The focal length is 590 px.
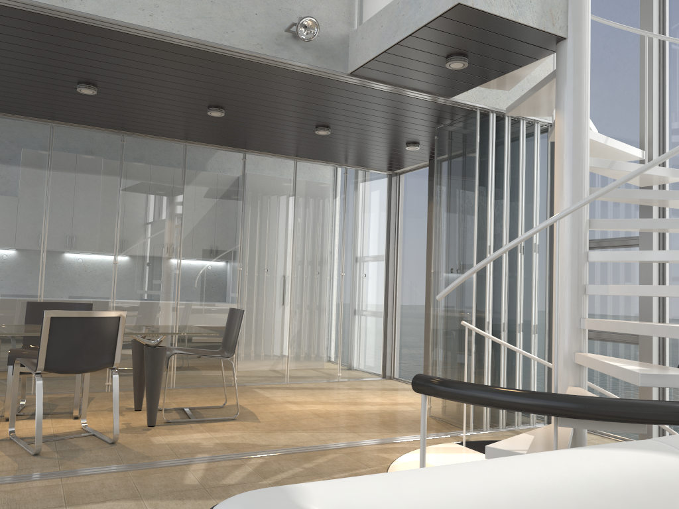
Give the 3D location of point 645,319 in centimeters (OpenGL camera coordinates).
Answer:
(231, -49, -444)

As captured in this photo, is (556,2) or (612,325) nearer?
(612,325)

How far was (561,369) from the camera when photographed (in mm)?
3476

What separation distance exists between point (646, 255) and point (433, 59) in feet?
6.03

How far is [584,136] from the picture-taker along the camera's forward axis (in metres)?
3.54

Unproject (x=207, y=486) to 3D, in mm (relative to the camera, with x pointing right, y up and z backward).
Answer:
(-734, -1289, -3262)

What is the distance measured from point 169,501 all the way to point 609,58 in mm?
4755

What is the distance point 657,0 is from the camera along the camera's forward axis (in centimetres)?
457

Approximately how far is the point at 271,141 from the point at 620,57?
3.42 meters

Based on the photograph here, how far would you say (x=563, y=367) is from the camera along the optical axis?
3467 millimetres

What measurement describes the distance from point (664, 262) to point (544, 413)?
1.43 m

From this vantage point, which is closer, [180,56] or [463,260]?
[180,56]

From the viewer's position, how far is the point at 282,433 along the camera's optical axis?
14.9 ft

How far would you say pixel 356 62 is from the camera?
420cm

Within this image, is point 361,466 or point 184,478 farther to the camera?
point 361,466

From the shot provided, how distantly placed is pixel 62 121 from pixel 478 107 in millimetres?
4018

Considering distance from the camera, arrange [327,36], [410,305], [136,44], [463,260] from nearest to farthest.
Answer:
[136,44] → [327,36] → [463,260] → [410,305]

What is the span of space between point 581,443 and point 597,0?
12.6ft

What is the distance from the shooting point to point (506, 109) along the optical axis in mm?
4621

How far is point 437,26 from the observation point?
3.49 metres

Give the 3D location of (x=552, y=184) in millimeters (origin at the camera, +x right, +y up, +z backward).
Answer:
(1928, 633, -5317)

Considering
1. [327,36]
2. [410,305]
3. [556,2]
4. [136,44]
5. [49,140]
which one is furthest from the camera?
[410,305]

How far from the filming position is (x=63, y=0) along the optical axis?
3.43 meters
